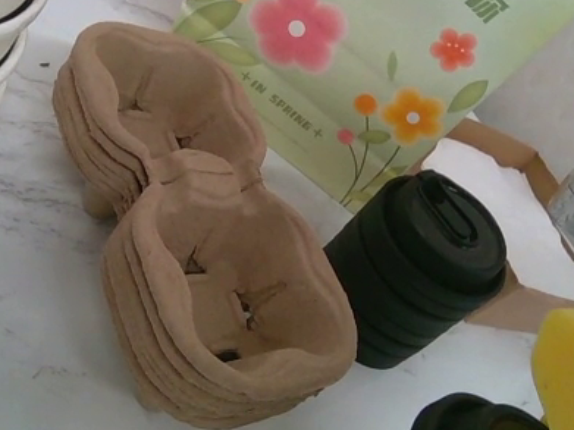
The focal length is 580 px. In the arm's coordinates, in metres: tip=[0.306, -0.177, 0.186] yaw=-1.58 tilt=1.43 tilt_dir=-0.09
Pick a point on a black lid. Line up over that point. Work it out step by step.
Black lid: pixel (451, 237)
Going straight down, the gripper lands: below the image
Gap right in the image ≈ 0.176 m
Gap up in the image ≈ 0.169 m
Image right, in the arm's axes = (cos(yaw), sin(yaw)) = (cos(-1.58), sin(-1.58)) = (-0.009, -1.000)
Image up, in the arm's axes = (-sin(yaw), cos(yaw)) = (1.000, -0.009)
Move = gap right × image right + gap up × image up = 0.176 × (-0.009, -1.000) + 0.169 × (1.000, -0.009) = (0.167, -0.178) m
Target = tip + move = (0.306, -0.177) + (0.167, -0.178) = (0.473, -0.355) m
Distance to move = √(0.167² + (-0.178)²) = 0.244 m
Already lined up (within 0.02 m)? 0.244 ≥ 0.02, so no
